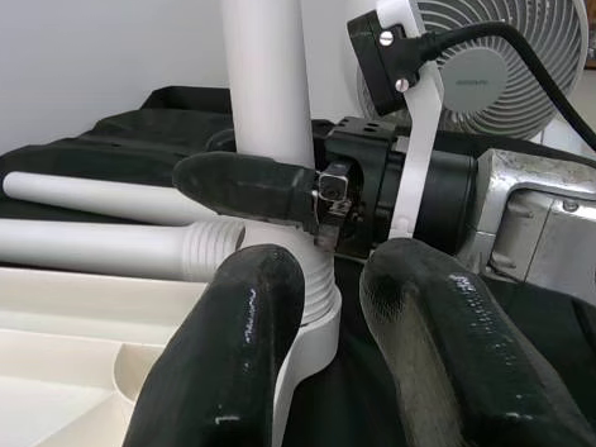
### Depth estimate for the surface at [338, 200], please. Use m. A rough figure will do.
Roughly 0.20 m.

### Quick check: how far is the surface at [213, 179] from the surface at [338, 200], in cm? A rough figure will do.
Roughly 5 cm.

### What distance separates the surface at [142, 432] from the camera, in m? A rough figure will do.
Roughly 0.06 m.

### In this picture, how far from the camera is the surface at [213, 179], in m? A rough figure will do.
Roughly 0.21 m.

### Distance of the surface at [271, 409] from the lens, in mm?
Roughly 63 mm.

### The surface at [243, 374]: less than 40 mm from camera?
No.

